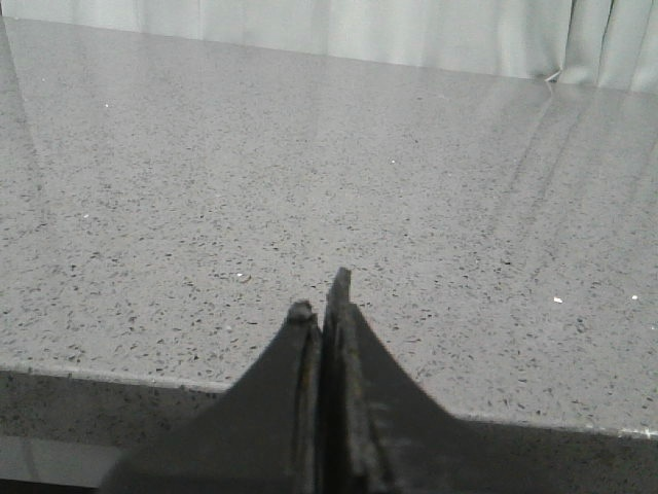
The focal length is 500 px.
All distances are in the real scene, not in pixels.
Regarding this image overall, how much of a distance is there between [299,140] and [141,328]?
0.249 metres

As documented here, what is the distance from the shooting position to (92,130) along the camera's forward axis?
394 millimetres

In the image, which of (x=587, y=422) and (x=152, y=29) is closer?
(x=587, y=422)

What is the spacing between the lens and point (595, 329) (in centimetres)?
24.0

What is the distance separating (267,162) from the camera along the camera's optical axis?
376mm

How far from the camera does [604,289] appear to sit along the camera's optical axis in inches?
10.65

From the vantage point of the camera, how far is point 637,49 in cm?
72.1

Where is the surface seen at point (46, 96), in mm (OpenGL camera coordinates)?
(-253, 114, -454)

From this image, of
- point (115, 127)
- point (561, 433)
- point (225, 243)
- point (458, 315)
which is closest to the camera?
point (561, 433)

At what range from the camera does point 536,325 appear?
237 mm

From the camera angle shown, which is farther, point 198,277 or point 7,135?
point 7,135

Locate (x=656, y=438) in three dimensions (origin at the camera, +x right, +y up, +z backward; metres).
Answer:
(0.121, -0.079, -0.187)

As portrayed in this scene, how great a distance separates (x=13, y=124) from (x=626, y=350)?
1.412 feet

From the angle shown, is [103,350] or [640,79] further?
[640,79]

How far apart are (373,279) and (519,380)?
8.2 cm

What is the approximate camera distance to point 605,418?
0.631ft

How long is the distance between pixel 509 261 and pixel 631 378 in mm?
88

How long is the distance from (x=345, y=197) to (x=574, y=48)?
0.561m

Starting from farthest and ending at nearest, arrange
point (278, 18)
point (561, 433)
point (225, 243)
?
1. point (278, 18)
2. point (225, 243)
3. point (561, 433)

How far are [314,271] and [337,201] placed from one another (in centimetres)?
8.4

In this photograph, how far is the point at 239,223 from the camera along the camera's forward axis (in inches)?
11.48

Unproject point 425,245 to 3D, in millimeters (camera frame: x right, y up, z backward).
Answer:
(55, -12, -291)

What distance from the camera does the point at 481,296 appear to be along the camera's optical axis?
25.2 centimetres
